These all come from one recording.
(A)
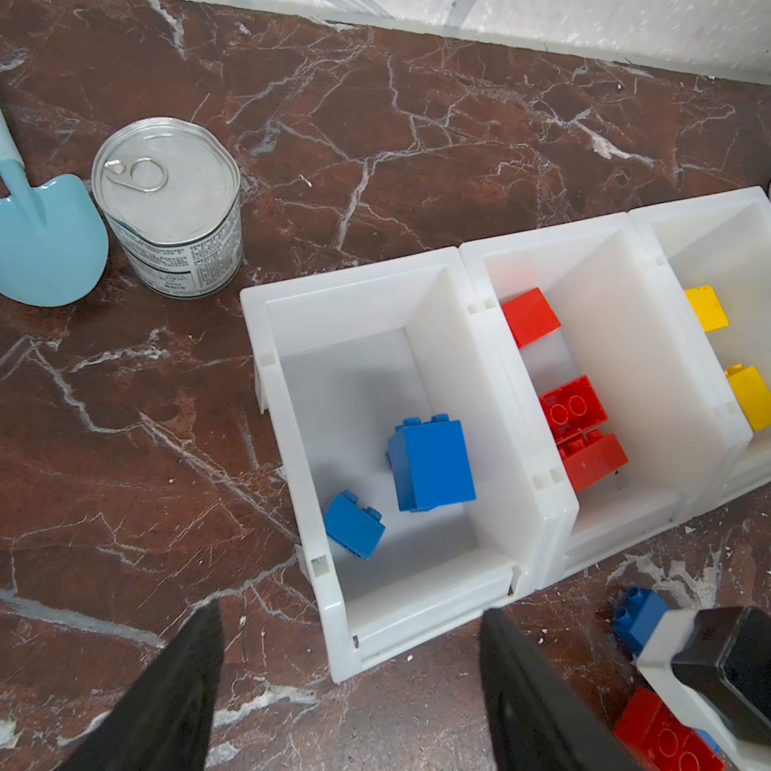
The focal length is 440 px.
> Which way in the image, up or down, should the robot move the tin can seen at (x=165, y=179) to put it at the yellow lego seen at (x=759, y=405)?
down
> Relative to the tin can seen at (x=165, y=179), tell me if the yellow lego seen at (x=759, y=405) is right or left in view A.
right
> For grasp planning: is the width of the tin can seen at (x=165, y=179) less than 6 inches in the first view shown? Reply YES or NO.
YES
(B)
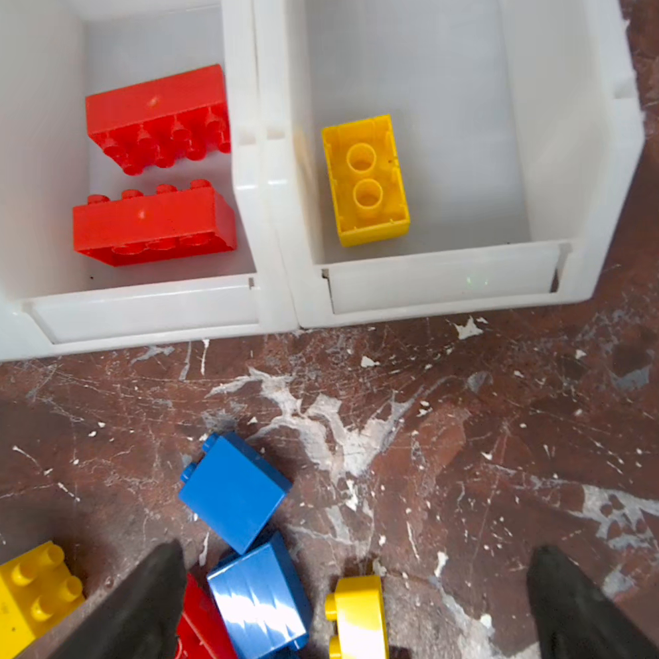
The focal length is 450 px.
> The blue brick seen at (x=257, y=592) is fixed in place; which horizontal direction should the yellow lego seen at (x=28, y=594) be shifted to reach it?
right
